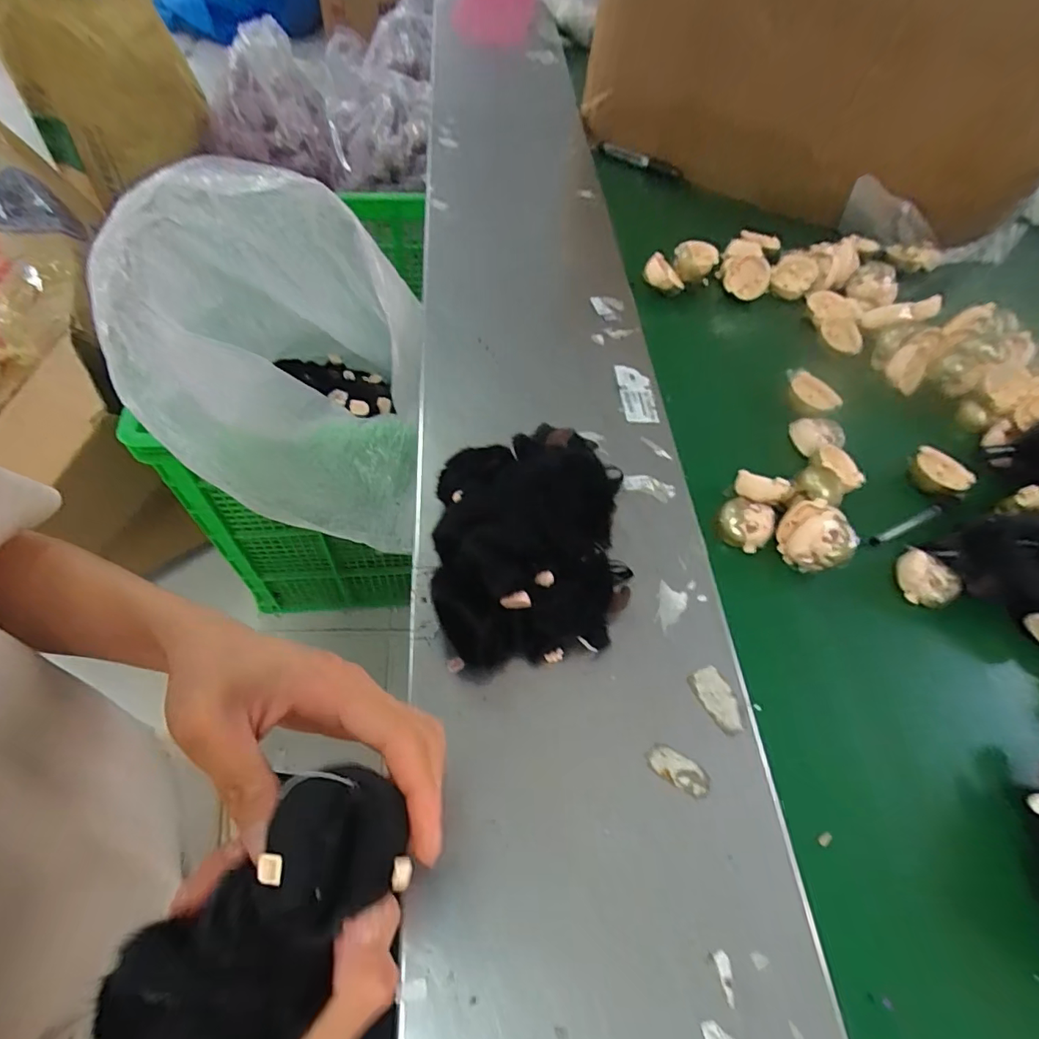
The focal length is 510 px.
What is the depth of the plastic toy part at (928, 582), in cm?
43.7
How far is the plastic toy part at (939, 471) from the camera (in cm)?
49.5
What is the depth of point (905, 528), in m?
0.470
